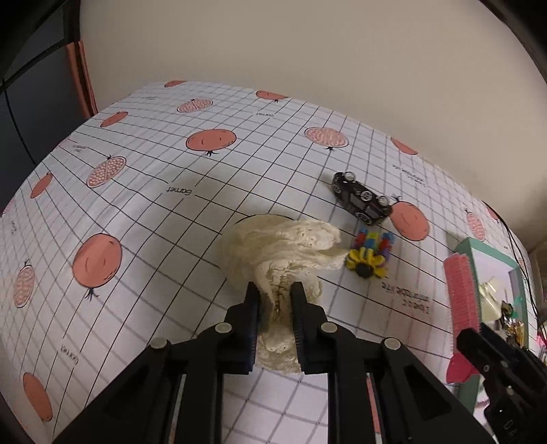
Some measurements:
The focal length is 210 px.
1. At what distance from the camera does the spot at pixel <188, 68> appear? In meters, please.
0.409 meters.
2. depth of the spot at pixel <419, 281>
In meters, please.
0.183 meters.
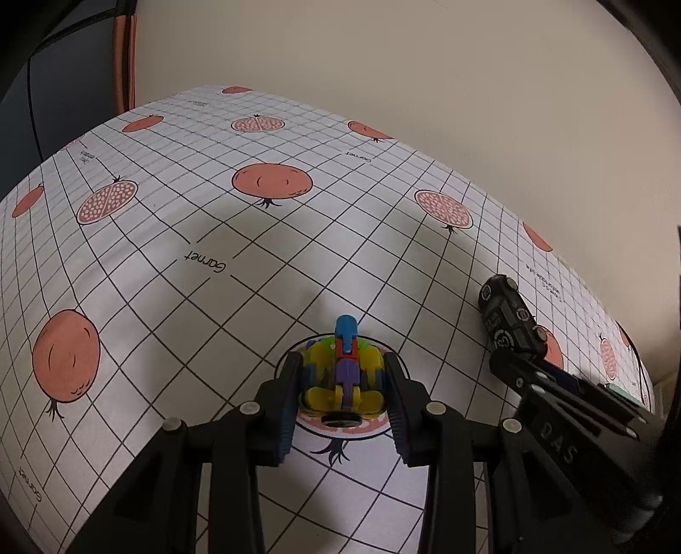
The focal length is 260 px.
3. At what distance from the camera does the spot at pixel <329, 179> appear? In meters, please.
0.232 meters.
4. depth of the spot at pixel <336, 400>
In meters, please.
0.090 meters.
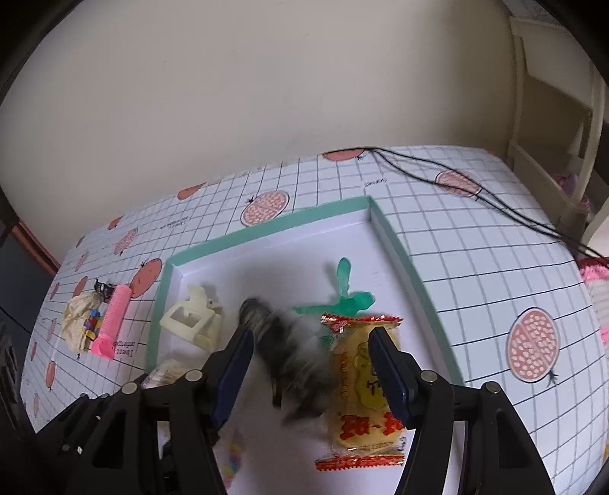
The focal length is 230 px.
5. At what distance from the camera does the spot at pixel <346, 274> appear? In meters, please.
0.195 meters.
6. depth of the spot at pixel <117, 345>
In meters, please.
0.214 meters.
